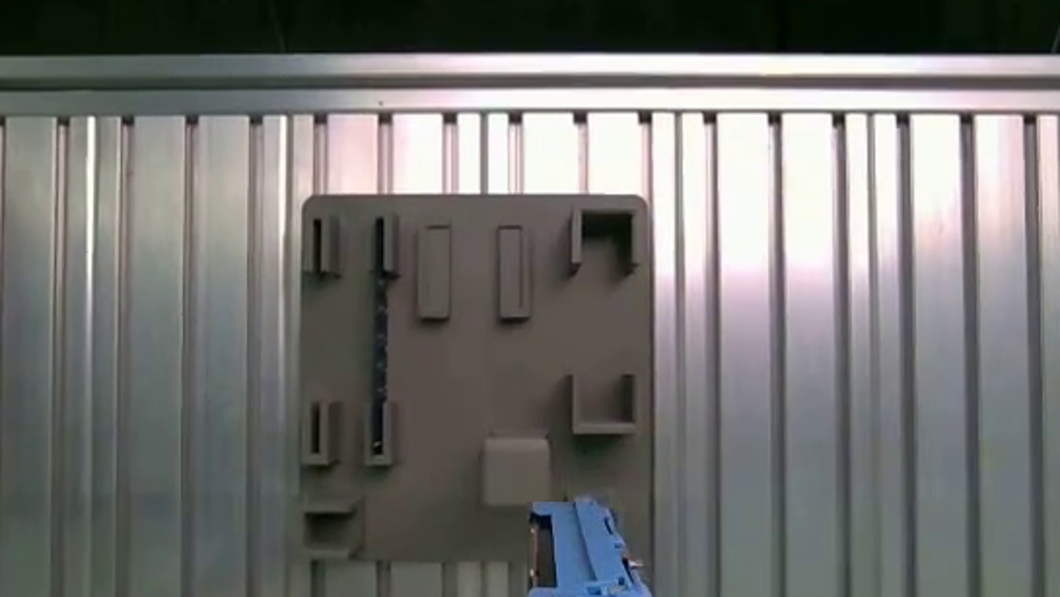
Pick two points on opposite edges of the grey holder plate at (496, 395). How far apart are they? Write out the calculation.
Physical size ≈ 21.4 cm
Edges: (475, 559), (478, 197)
Size in the image = √((478 − 475)² + (559 − 197)²) = 362 px
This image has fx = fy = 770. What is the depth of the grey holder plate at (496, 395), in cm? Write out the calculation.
Depth = focal length × physical size / size in the image = 770 × 21.4 / 362 = 45.5 cm
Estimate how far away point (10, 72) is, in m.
0.462
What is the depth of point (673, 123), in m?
0.469
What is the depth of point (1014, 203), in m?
0.469
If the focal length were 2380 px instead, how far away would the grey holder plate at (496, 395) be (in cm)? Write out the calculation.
Depth = focal length × physical size / size in the image = 2380 × 21.4 / 362 = 140.7 cm
